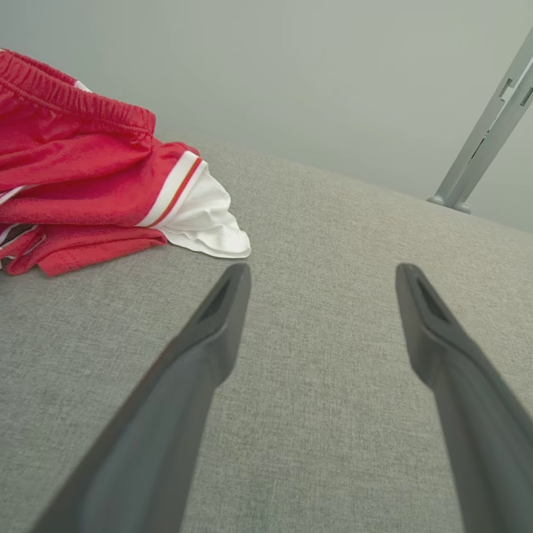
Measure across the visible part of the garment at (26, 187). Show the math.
True span ≈ 12.2 cm
Edges: (1, 49), (41, 269)
Apparent span = √((41 − 1)² + (269 − 49)²) = 224 px
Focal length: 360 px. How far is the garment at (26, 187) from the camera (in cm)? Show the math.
Distance = focal length × true span / apparent span = 360 × 12.2 / 224 = 19.6 cm
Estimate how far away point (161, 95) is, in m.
0.683
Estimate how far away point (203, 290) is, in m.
0.243
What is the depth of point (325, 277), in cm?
28.4
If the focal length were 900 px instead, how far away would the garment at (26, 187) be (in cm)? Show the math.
Distance = focal length × true span / apparent span = 900 × 12.2 / 224 = 49.0 cm
